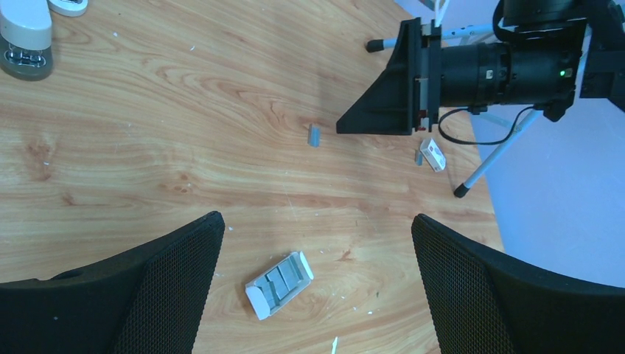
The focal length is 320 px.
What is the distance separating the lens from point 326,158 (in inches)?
15.22

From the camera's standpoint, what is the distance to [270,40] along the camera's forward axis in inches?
14.81

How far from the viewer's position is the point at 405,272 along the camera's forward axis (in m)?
0.431

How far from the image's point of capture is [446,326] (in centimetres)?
11.1

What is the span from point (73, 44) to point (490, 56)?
332 mm

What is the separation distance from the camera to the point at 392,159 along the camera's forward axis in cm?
48.5

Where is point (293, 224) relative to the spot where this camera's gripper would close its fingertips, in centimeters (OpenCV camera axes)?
(-2.4, 2.7, 17.5)

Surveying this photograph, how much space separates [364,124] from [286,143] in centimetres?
8.7

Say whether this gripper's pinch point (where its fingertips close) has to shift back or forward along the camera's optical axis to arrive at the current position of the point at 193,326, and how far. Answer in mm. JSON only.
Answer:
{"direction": "back", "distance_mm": 32}

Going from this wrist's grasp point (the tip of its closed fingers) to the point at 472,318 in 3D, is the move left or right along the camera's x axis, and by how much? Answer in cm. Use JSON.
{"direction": "right", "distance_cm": 4.6}

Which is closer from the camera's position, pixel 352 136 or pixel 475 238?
pixel 352 136

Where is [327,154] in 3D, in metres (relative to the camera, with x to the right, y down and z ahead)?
(0.012, -0.031, 0.390)

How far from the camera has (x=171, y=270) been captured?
0.099 metres

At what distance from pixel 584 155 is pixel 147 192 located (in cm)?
78.3

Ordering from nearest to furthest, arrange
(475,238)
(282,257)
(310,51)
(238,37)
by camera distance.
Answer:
1. (282,257)
2. (238,37)
3. (310,51)
4. (475,238)

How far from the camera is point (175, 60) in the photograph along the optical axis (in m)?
0.286

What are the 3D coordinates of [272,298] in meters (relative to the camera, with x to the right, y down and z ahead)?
(-0.040, 0.103, 0.276)

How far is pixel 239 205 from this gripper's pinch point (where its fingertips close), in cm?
15.7

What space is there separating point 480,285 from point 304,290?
0.804 ft

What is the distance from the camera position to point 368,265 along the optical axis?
1.258 ft

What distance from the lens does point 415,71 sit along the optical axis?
0.280 meters

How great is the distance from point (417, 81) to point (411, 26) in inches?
1.83

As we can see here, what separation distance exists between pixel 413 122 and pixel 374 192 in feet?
0.502

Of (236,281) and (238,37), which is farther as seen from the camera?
(238,37)

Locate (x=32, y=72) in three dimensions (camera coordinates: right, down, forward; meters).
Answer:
(-0.187, -0.070, 0.206)

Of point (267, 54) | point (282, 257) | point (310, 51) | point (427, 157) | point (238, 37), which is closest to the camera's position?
point (282, 257)

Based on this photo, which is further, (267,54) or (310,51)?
(310,51)
